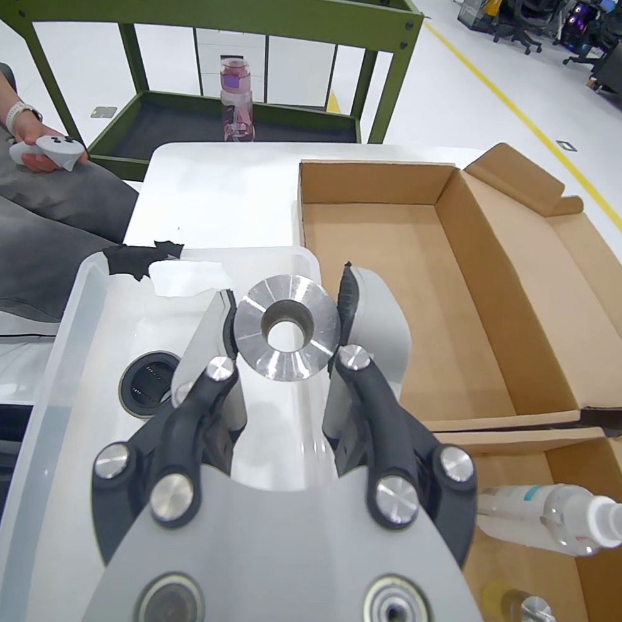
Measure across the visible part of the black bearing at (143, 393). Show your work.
True size ≈ 4.9 cm
Opposite edges: (137, 418), (154, 351)
Apparent size = √((154 - 137)² + (418 - 351)²) = 69 px
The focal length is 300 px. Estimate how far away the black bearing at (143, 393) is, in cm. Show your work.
Depth = focal length × true size / apparent size = 300 × 4.9 / 69 = 21.3 cm
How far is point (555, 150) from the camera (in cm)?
178.2
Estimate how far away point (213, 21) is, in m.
0.444
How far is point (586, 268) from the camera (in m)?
0.406
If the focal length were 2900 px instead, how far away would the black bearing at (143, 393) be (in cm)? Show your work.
Depth = focal length × true size / apparent size = 2900 × 4.9 / 69 = 205.9 cm
